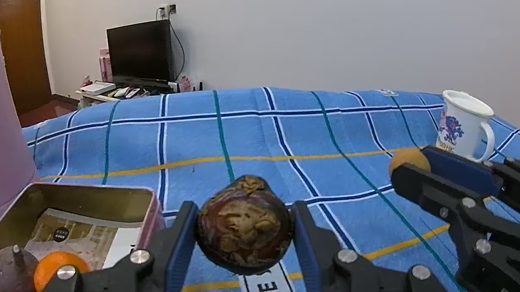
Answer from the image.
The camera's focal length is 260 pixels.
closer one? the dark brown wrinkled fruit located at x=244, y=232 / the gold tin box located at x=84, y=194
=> the dark brown wrinkled fruit
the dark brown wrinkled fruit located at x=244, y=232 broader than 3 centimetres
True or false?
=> true
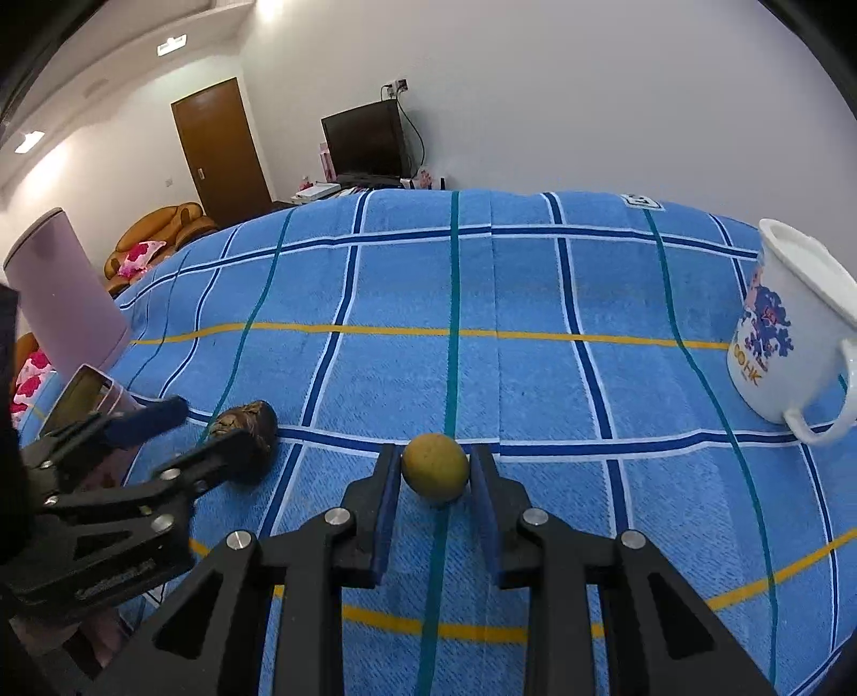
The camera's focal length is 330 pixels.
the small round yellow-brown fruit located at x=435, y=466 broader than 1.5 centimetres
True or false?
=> true
